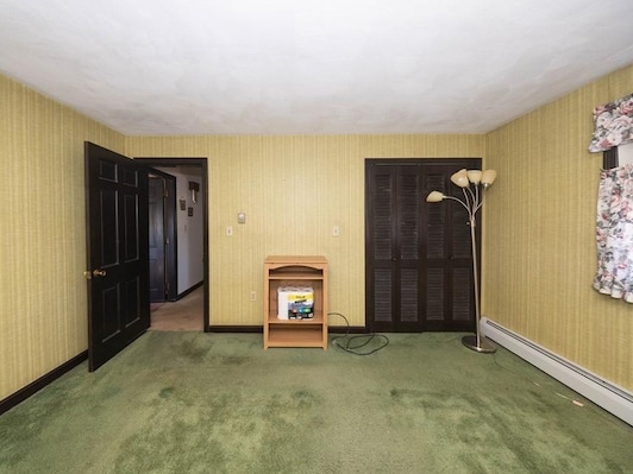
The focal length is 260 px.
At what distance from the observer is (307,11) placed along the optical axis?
4.26 ft

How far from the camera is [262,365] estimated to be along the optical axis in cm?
252

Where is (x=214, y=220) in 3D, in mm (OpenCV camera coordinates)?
(-1281, -212, 3169)

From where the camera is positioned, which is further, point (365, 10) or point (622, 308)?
point (622, 308)

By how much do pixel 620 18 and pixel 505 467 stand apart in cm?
249

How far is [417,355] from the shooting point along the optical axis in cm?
281

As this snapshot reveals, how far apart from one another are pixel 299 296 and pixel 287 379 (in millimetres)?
826

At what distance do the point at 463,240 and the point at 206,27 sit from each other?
332cm

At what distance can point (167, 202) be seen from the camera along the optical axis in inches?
169

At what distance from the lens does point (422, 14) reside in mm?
1369

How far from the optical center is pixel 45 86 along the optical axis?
1.86 m

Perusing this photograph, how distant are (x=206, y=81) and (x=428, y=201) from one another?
2567mm

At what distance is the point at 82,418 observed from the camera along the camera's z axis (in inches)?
68.0

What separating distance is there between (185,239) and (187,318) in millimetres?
1674

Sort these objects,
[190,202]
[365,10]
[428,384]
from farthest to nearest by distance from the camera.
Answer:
[190,202]
[428,384]
[365,10]

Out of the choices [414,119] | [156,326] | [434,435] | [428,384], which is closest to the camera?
[434,435]

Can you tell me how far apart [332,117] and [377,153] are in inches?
33.8

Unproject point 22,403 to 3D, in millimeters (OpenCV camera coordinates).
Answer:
(-2225, 1252, 1828)

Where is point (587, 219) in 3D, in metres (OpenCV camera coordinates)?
(2.11, -0.15, 2.27)

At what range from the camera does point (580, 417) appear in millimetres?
2035

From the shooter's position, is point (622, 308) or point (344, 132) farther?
point (344, 132)

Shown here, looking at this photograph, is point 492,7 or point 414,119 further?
point 414,119

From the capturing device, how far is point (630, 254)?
1983 mm
